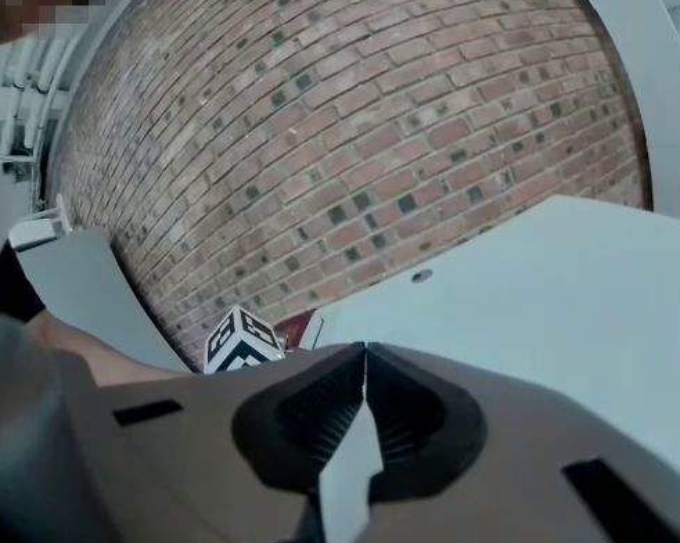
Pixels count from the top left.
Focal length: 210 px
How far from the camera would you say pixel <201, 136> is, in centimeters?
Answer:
About 50.5 centimeters.
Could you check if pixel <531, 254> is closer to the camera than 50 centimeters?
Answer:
yes
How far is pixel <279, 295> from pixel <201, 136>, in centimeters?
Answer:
Roughly 55.3 centimeters in a straight line.
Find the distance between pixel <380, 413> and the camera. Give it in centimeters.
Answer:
About 10.0 centimeters from the camera.
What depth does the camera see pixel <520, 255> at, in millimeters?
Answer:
Looks like 330 millimeters.
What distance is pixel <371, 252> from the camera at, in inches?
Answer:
It's roughly 22.2 inches from the lens.
